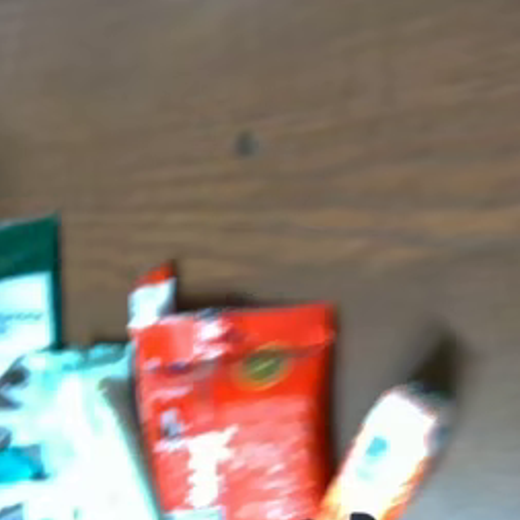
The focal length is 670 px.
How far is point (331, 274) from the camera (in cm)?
36.4
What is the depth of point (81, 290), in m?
0.432
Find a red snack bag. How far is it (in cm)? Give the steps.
Pixel: (231, 362)
Edge pixels: (151, 451), (328, 453)
Apparent size = sqrt((328 - 151)**2 + (453 - 451)**2) = 177 px
True size ~ 9.8 cm
Distance from the camera = focal length * true size / apparent size = 670 * 9.8 / 177 = 37.1 cm
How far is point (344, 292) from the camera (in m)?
0.361
